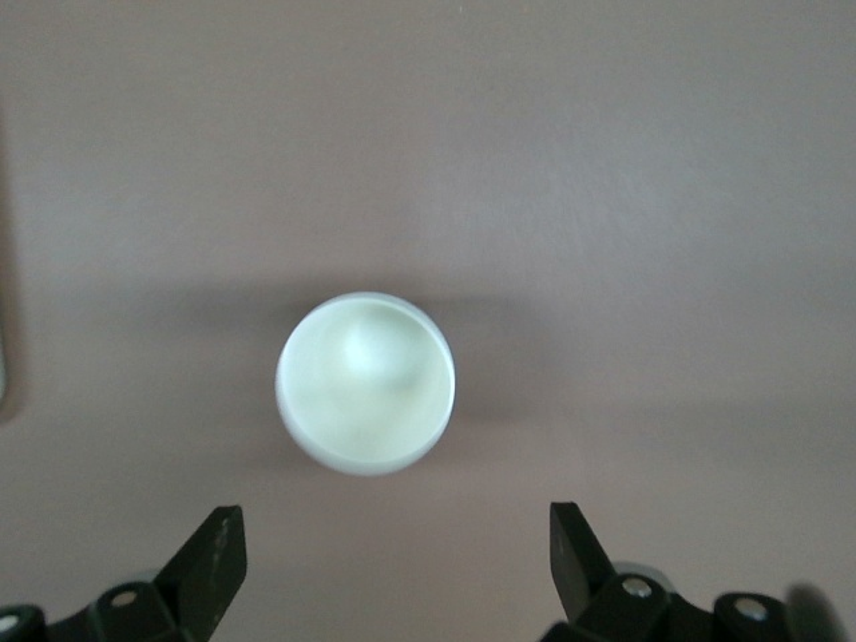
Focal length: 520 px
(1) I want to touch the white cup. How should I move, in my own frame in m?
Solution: 0.023 to the left, 0.022 up and 0.121 forward
